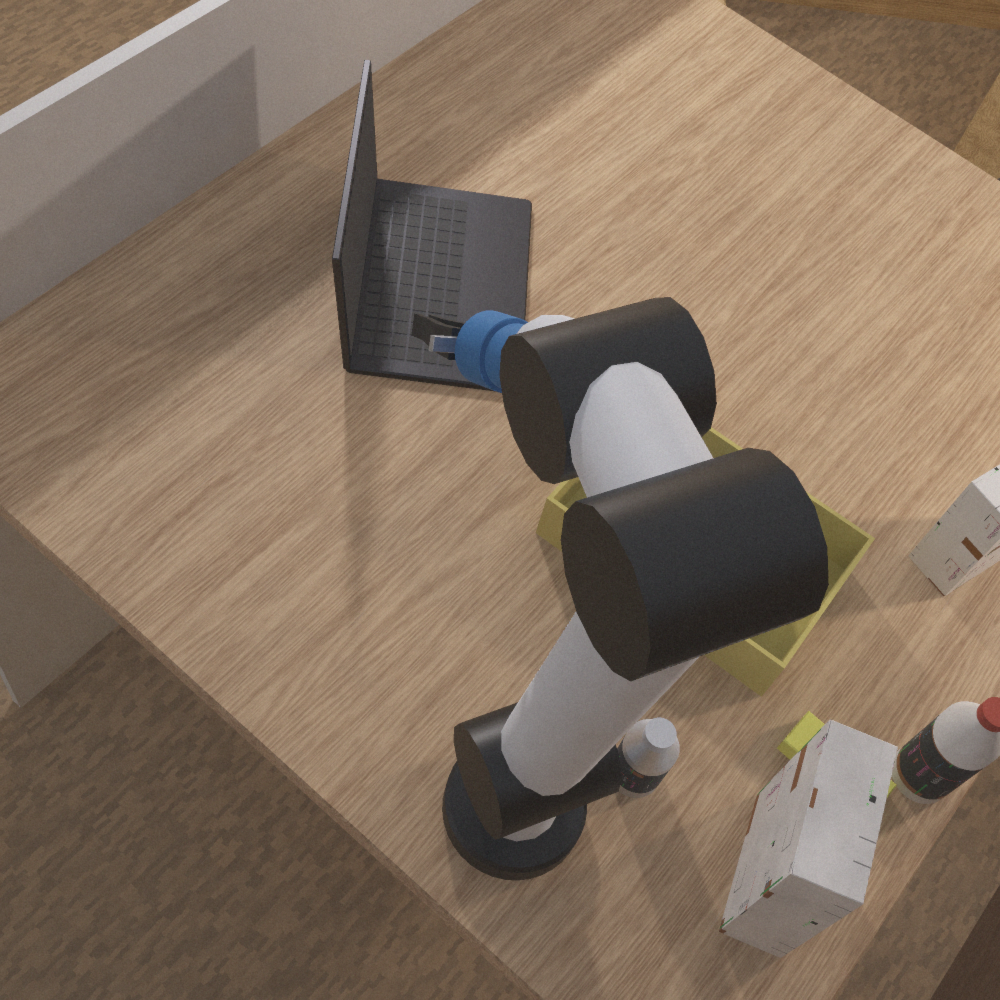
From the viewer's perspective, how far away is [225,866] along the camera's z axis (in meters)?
2.058

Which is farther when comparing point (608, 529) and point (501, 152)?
point (501, 152)

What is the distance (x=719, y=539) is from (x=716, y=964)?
0.675 m

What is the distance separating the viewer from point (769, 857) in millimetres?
1146

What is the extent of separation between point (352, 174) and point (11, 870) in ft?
4.151

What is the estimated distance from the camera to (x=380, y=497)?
1.425 metres

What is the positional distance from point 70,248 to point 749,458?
3.371 ft

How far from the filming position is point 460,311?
156.0cm

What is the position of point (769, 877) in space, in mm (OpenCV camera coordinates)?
(233, 327, 1117)

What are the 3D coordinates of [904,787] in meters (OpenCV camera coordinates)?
(0.414, 0.294, 1.321)

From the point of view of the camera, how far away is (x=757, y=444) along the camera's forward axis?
1.533 m

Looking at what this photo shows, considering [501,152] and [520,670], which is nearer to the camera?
[520,670]

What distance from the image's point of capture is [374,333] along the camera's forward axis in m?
1.523

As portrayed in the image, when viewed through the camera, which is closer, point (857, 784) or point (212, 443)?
point (857, 784)

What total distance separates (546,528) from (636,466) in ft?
2.142

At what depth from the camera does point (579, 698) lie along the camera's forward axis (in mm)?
877

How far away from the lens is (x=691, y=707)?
53.01 inches

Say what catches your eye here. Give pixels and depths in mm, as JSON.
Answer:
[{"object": "box", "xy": [810, 841], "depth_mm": 1068}, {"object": "laptop", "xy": [418, 261], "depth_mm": 1589}]
